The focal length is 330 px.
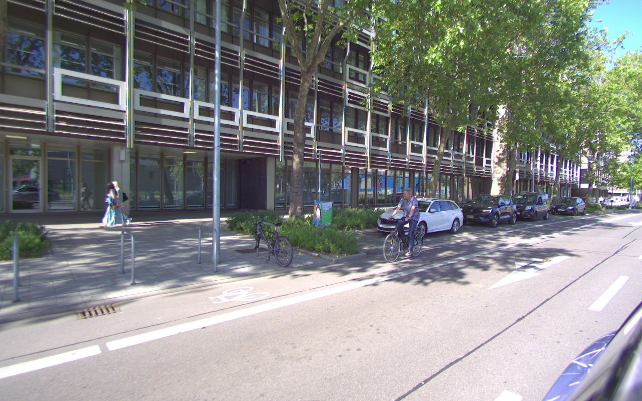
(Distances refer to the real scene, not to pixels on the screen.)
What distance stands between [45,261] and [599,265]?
11.9 m

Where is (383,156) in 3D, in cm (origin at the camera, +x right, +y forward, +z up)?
(486, 2423, 279)

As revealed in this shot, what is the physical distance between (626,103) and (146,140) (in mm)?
33848

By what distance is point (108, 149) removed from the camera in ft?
54.3

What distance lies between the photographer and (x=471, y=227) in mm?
16003

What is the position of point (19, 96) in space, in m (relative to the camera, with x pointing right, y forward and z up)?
(-10.74, 12.01, 3.50)

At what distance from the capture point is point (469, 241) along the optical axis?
1134 cm

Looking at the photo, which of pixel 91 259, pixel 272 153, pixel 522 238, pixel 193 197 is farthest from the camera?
pixel 193 197

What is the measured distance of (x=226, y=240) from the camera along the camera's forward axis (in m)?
10.2

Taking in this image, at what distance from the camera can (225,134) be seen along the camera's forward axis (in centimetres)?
1715

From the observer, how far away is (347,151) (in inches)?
862

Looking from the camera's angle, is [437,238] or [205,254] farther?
[437,238]

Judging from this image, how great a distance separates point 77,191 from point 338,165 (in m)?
15.4

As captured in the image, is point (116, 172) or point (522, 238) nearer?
point (522, 238)

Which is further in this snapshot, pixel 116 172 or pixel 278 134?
pixel 278 134

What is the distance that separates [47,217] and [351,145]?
16.4m

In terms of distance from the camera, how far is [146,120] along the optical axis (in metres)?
13.8

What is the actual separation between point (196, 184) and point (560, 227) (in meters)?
22.5

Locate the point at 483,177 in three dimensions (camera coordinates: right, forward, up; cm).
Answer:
(1955, 3887, 214)

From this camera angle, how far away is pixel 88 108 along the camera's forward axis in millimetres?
12527

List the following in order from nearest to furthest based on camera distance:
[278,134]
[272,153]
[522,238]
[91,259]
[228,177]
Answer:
1. [91,259]
2. [522,238]
3. [272,153]
4. [278,134]
5. [228,177]

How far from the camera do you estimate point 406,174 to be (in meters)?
29.4

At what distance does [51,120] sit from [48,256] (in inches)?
304
